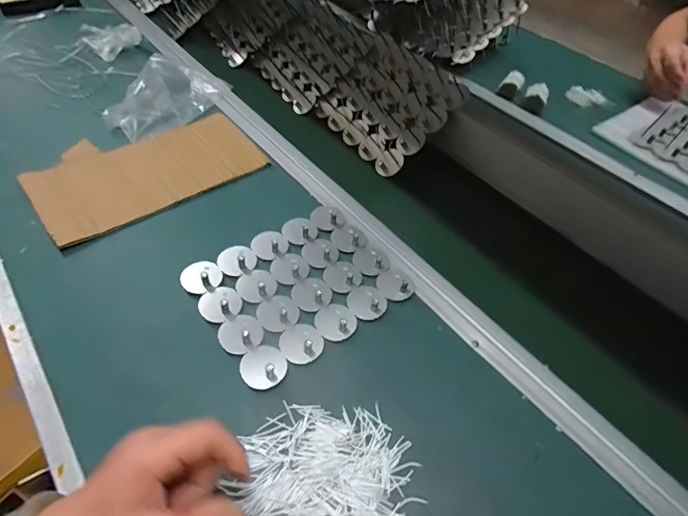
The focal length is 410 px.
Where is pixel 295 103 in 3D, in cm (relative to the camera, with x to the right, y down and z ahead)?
(-8.8, -28.2, 74.3)

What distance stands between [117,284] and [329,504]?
36.4cm

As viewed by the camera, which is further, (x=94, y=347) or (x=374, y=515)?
(x=94, y=347)

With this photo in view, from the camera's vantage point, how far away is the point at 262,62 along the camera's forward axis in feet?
2.70

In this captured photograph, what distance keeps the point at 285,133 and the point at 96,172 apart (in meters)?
0.31

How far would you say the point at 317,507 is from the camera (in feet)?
1.10

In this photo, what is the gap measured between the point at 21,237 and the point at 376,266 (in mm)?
431

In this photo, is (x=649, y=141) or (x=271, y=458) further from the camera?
(x=649, y=141)

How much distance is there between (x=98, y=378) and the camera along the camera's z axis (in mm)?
495

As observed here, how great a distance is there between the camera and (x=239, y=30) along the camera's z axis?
85.0 cm

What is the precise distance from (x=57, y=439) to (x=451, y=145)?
0.58m

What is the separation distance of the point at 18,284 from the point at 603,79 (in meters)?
1.15

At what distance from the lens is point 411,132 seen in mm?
633

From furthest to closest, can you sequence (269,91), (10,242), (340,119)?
(269,91)
(340,119)
(10,242)

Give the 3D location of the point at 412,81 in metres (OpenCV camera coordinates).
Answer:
(0.110, -0.284, 0.654)

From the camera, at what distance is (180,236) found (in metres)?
0.54

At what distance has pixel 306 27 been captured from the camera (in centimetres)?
78.9

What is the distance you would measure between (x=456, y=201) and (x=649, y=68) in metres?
0.61

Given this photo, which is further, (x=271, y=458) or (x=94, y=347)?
(x=94, y=347)

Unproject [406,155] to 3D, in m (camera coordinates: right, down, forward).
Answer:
(0.097, -0.158, 0.630)

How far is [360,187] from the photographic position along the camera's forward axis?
2.154ft

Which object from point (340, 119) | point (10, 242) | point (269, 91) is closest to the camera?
point (10, 242)

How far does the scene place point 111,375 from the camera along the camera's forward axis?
0.50m
